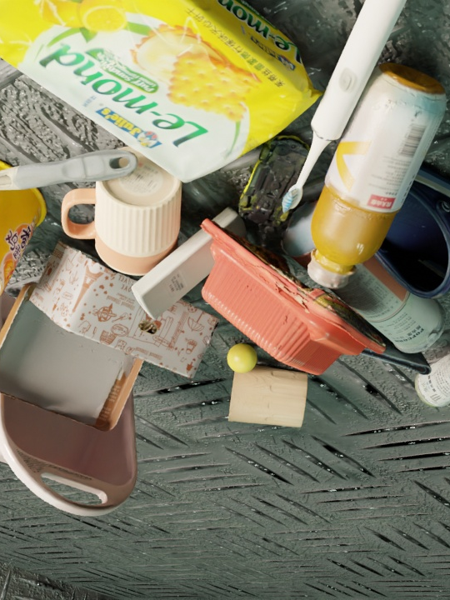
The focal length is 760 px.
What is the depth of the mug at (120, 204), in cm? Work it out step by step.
Edge pixels: (71, 190), (163, 258)
Physical span parallel to the image plane ≈ 11.1 cm
Span in pixels = √((163 - 71)² + (258 - 190)²) = 114 px
Distance from the camera = focal length × physical span / span in pixels = 760 × 11.1 / 114 = 74.0 cm
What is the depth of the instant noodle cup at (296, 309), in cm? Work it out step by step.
Edge pixels: (201, 226), (385, 350)
Physical span parallel to the image plane ≈ 21.7 cm
Span in pixels = √((385 - 201)² + (350 - 226)²) = 222 px
Distance from the camera = focal length × physical span / span in pixels = 760 × 21.7 / 222 = 74.3 cm
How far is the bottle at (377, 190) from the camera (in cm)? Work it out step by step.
Edge pixels: (418, 70), (320, 284)
Physical span parallel to the image plane ≈ 19.4 cm
Span in pixels = √((418 - 320)² + (284 - 70)²) = 235 px
Distance from the camera = focal length × physical span / span in pixels = 760 × 19.4 / 235 = 62.7 cm
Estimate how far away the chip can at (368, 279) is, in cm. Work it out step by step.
Edge pixels: (290, 222), (437, 340)
Physical span parallel to the image plane ≈ 20.0 cm
Span in pixels = √((437 - 290)² + (340 - 222)²) = 189 px
Distance from the camera = focal length × physical span / span in pixels = 760 × 20.0 / 189 = 80.4 cm
